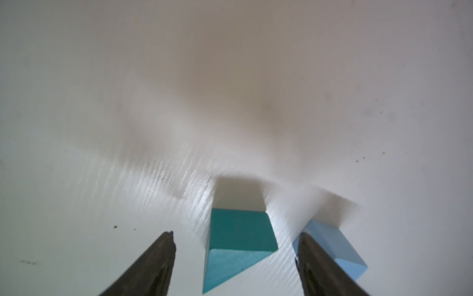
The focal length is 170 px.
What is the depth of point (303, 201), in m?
0.12
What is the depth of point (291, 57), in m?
0.09
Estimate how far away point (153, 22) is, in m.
0.07
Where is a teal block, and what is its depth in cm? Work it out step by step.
Location: (242, 242)
Opposite edges: (207, 250), (268, 255)
Size in pixels = sqrt((268 - 207)**2 + (255 - 250)**2) = 61 px
Real size ~ 3.6 cm
Depth = focal length * real size / size in pixels = 170 * 3.6 / 61 = 10.0 cm
